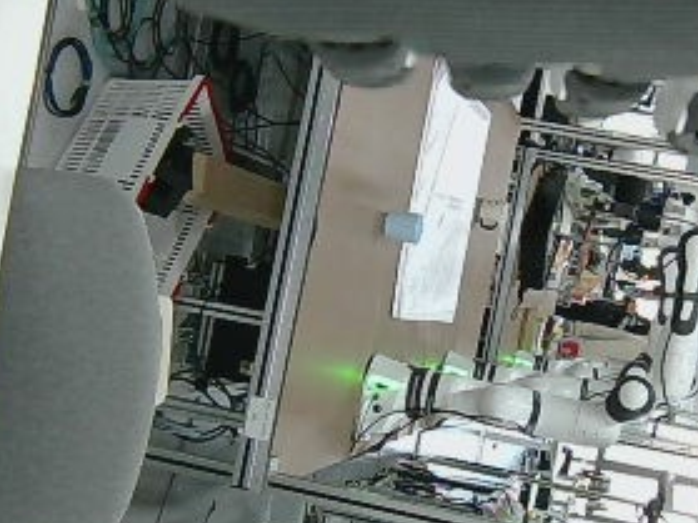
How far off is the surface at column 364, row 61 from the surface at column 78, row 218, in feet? Somewhere around 3.5 ft.
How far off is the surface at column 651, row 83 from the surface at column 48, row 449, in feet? Somewhere around 3.7 ft.
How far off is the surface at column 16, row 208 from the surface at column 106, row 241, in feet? Somewhere around 0.3 ft.
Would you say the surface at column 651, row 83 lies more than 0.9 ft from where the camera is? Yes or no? no
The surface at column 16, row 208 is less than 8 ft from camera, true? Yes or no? yes
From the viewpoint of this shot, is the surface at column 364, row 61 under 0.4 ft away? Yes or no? no
